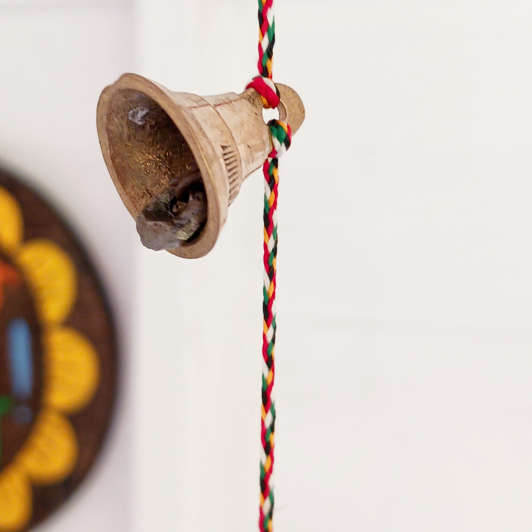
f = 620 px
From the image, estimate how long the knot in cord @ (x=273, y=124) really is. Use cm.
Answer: 1.9 centimeters
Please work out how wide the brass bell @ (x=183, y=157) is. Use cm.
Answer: 4.5 centimeters
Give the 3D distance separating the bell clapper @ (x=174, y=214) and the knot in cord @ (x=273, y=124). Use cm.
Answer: 3.2 centimeters
